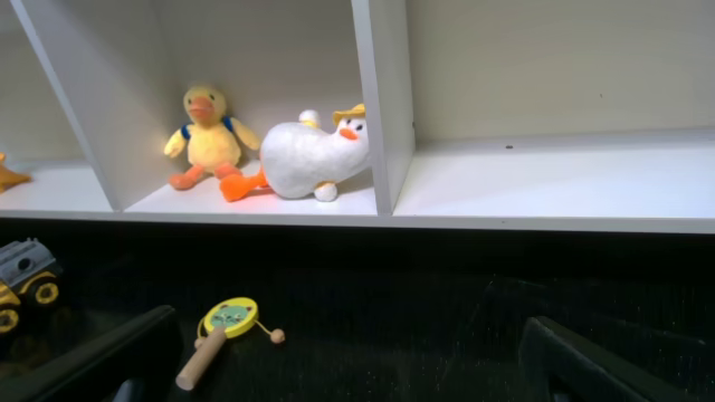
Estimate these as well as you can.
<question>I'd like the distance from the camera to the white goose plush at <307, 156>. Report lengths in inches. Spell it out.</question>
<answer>Fourteen inches.</answer>
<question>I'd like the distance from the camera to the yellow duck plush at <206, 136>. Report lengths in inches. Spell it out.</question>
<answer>Eighteen inches.</answer>
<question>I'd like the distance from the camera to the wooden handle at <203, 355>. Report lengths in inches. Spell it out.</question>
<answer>Twelve inches.</answer>
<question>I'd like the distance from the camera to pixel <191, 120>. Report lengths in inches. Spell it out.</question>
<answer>Twenty inches.</answer>
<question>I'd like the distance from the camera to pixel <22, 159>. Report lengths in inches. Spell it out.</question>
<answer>Twenty-eight inches.</answer>
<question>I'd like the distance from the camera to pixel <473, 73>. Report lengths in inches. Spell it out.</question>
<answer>Seventeen inches.</answer>
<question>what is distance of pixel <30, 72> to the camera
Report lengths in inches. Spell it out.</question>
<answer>Twenty-four inches.</answer>
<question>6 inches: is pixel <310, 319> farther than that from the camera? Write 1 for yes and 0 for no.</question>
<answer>1</answer>
